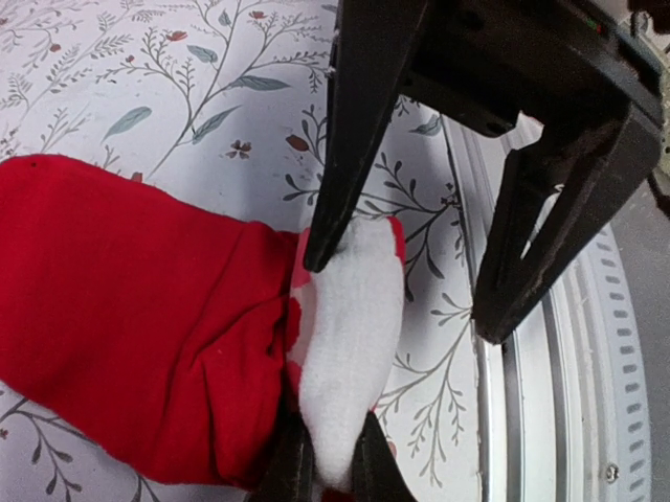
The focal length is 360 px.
Input: Which one is more in the foreground, the spot at (206, 101) or the spot at (244, 249)?
(A) the spot at (206, 101)
(B) the spot at (244, 249)
Output: B
Input: camera to the spot at (148, 31) distance pls
(A) 0.364 meters
(B) 0.166 meters
(C) 0.798 meters
Output: B
Input: How far does the camera sit from the spot at (409, 445)?
(A) 0.070 meters
(B) 0.246 meters
(C) 0.106 meters
(D) 0.162 meters
Output: C
Input: Next, the distance between the spot at (481, 456) and the spot at (148, 31).
(A) 0.269 meters
(B) 0.438 meters
Output: A
Input: Estimate, in the real 3D scene, the distance from the spot at (396, 197) to the spot at (169, 361).
(A) 0.057 meters
(B) 0.211 meters
(C) 0.110 meters
Output: C
Input: How much distance separates the camera from the spot at (481, 456)?
(A) 0.110 meters
(B) 0.067 meters
Output: A
